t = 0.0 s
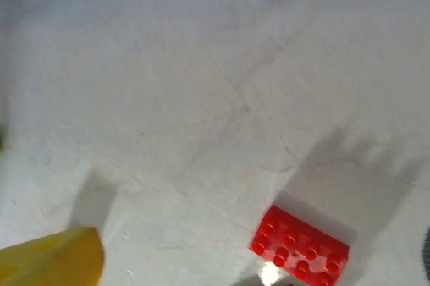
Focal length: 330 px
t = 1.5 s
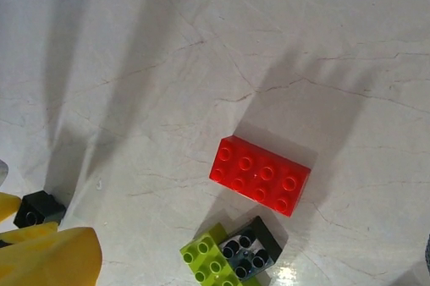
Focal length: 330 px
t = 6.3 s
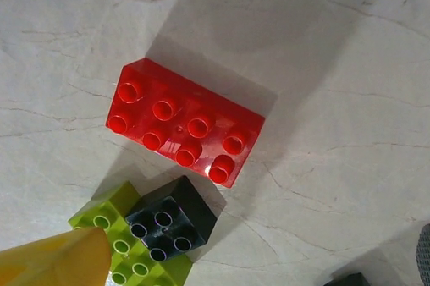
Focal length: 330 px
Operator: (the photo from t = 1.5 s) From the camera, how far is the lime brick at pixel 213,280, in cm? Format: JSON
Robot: {"estimate_cm": 24}
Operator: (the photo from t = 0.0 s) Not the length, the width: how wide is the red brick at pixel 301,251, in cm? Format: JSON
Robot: {"estimate_cm": 4}
